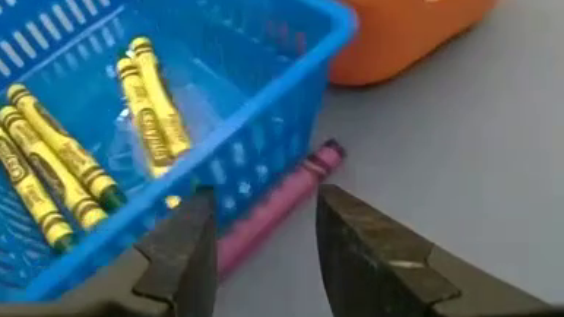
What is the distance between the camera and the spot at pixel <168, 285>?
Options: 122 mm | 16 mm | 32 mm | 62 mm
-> 62 mm
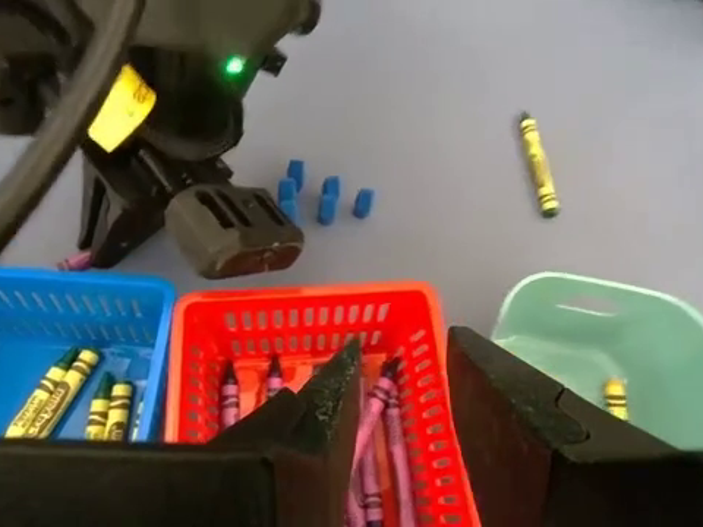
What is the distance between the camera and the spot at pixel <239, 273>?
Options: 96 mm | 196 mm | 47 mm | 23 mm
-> 196 mm
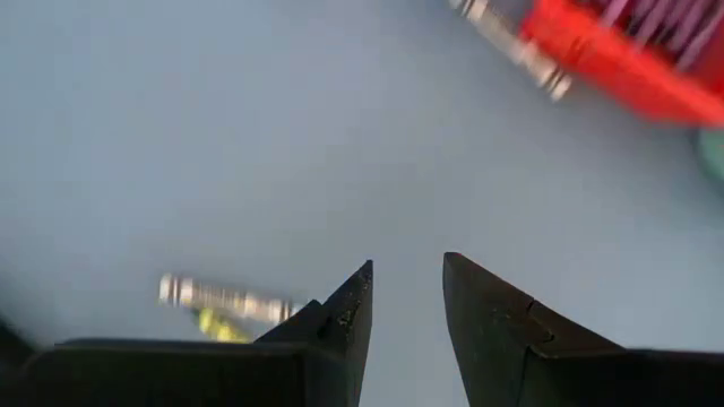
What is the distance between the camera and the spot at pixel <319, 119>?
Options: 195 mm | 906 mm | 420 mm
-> 195 mm
